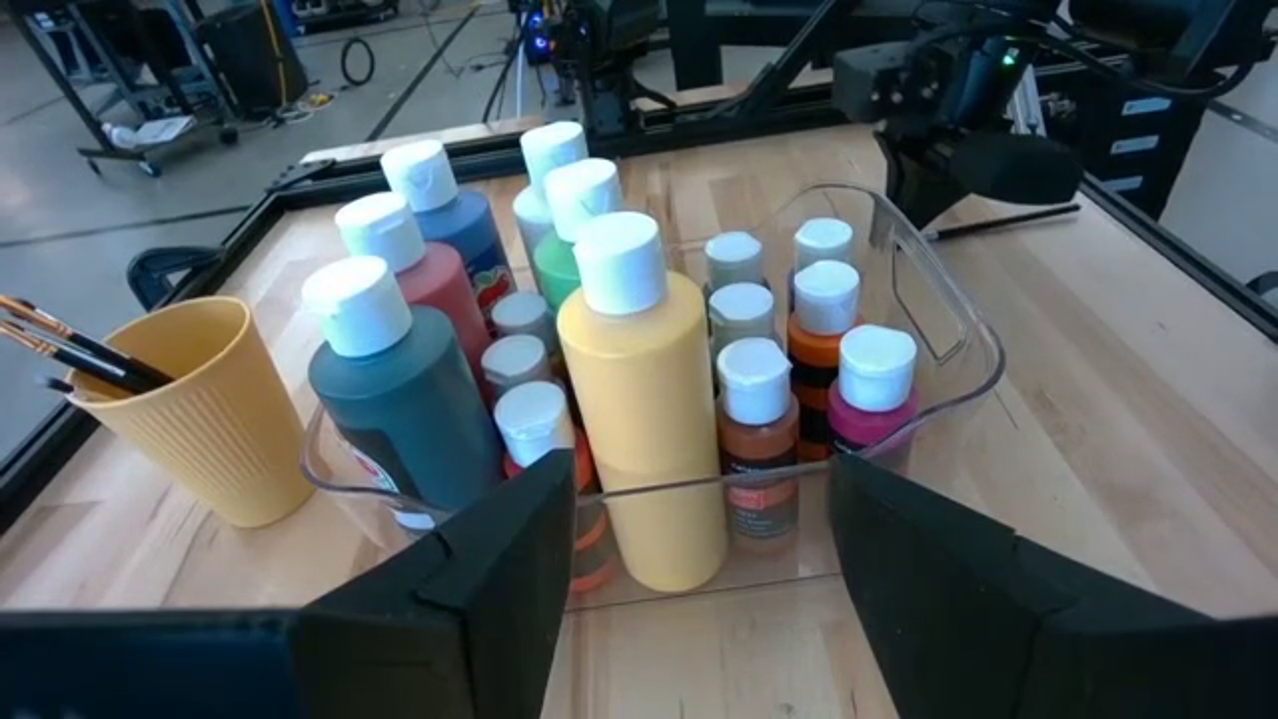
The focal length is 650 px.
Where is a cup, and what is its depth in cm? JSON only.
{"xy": [210, 426], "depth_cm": 30.2}
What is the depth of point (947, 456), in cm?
31.7
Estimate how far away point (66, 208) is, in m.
3.21
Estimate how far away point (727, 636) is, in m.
0.27
